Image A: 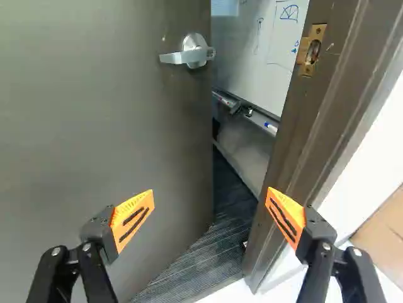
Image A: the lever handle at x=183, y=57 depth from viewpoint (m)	0.36
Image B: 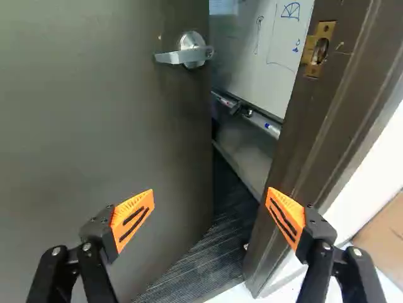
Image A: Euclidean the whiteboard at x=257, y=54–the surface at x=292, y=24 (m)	0.22
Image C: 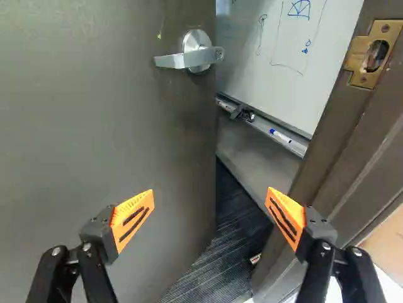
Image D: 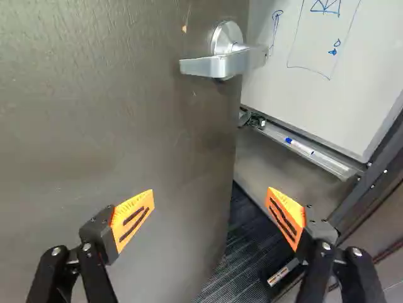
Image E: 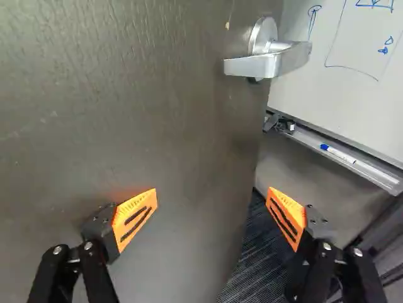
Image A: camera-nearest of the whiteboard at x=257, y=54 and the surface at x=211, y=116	surface at x=211, y=116
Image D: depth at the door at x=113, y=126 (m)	0.17
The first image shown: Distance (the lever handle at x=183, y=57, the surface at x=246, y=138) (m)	0.93
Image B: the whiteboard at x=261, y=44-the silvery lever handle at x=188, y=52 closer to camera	silvery lever handle
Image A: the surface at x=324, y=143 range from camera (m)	0.26
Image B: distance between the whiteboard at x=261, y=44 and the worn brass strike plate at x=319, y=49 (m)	0.63
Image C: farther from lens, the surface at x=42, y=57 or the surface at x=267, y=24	surface at x=267, y=24
